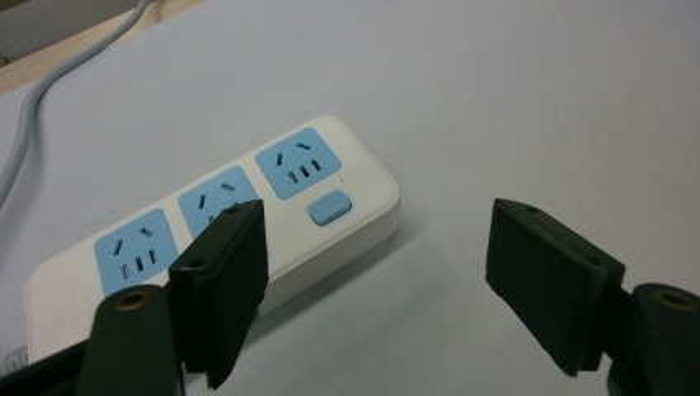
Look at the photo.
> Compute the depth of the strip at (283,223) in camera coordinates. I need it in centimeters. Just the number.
15.7
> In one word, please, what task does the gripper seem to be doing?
Grasping
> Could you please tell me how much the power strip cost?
Sorry, I can't tell.
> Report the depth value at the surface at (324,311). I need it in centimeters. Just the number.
16.4
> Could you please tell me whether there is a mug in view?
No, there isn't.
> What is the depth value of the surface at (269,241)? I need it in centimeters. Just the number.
15.4
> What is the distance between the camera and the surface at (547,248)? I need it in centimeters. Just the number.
7.6
